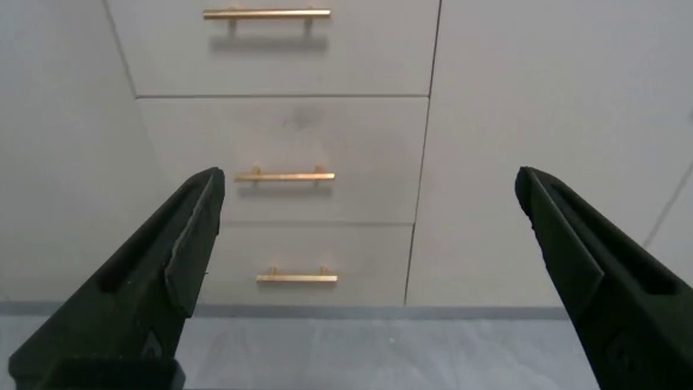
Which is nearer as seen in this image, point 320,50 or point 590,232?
point 590,232

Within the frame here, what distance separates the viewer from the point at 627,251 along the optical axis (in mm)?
87

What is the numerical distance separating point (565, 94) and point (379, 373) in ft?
1.904

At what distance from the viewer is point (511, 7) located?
468 mm

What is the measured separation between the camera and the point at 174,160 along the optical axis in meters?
0.611

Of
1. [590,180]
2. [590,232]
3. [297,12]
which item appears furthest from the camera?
[590,180]

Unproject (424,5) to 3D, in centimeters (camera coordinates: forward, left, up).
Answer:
(46.7, -9.5, 23.2)

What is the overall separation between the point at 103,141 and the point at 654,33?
781 millimetres

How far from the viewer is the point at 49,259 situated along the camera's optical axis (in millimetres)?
760

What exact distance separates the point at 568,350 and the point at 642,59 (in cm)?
55.9

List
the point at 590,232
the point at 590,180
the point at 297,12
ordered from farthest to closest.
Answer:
the point at 590,180 → the point at 297,12 → the point at 590,232

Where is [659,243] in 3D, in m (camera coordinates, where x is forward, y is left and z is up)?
(0.712, -0.575, -0.089)

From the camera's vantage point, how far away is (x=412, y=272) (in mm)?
784

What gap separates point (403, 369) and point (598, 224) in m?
0.738

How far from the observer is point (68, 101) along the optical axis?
21.58 inches

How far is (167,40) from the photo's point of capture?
0.494 meters

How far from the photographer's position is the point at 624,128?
57.1cm

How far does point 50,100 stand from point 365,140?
459mm

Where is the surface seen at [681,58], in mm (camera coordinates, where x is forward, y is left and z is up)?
(503, -439, 179)

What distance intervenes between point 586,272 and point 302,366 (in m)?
0.737

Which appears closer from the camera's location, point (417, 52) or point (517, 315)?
point (417, 52)

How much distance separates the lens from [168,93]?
539mm

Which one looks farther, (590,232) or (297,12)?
(297,12)
